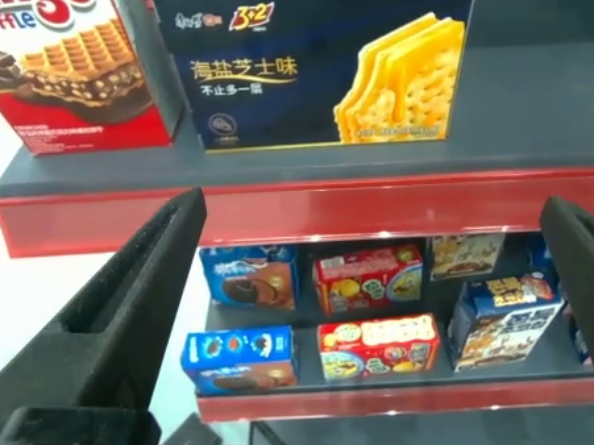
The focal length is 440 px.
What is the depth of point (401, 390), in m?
0.594
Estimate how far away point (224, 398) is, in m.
0.608
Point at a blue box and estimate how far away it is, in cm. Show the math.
Pixel: (311, 66)
Opposite edges: (178, 70), (459, 70)
Size in the image = 459 − 178 = 281 px
Physical size ≈ 15.5 cm
Distance = focal length × physical size ÷ size in the image = 440 × 15.5 ÷ 281 = 24.3 cm
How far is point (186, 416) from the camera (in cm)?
107.4
